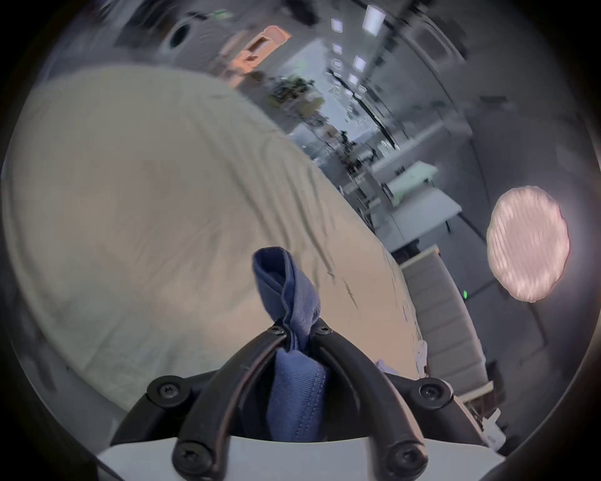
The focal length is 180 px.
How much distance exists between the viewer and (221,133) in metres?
0.473

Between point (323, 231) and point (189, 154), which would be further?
point (323, 231)

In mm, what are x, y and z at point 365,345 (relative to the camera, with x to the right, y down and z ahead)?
(179, 289, 420)

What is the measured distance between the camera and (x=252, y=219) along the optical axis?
0.373 metres

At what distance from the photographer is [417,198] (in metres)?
3.338

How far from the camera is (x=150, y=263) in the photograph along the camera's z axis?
0.176m

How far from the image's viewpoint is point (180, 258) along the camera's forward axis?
215 millimetres

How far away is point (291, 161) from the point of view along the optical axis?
79.3 centimetres

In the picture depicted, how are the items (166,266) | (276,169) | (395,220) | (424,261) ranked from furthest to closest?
(395,220) > (424,261) > (276,169) > (166,266)

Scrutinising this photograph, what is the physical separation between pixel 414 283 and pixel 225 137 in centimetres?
146.4

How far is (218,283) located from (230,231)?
106mm

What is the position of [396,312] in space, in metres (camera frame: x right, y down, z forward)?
(0.477, 0.352, 0.761)

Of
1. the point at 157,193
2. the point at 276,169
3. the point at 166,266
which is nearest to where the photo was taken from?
the point at 166,266

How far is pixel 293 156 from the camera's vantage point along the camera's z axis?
2.800 feet

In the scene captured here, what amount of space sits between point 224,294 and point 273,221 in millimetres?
230

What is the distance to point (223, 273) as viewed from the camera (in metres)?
0.256

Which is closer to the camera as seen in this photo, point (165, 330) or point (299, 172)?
point (165, 330)

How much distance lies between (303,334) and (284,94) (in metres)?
7.109

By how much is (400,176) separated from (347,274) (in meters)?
4.640

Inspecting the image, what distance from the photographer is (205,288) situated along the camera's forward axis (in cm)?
22.2

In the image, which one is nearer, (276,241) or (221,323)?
(221,323)

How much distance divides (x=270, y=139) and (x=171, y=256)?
0.769m

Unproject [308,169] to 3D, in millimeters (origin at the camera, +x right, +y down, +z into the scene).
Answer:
(41, -384, 911)
